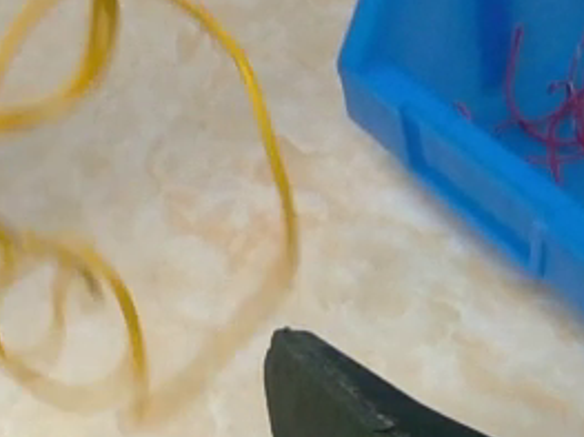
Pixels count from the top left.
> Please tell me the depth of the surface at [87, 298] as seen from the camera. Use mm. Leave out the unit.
415
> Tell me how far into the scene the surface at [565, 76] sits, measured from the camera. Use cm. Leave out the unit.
44.2
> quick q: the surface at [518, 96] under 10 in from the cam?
no
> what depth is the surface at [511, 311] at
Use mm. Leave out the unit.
376
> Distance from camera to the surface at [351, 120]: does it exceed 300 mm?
yes
